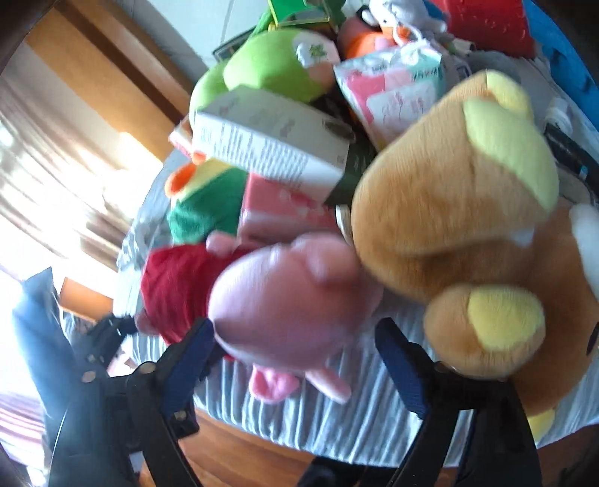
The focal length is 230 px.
Report the point-to-point distance between the surface at (362,365) and the surface at (413,431). No need to be exact.
6 cm

Find the depth of the surface at (362,365). No need to be exact.
13 cm

Looking at this photo, what's the depth of the surface at (413,431)? No need to be exact.
10 cm

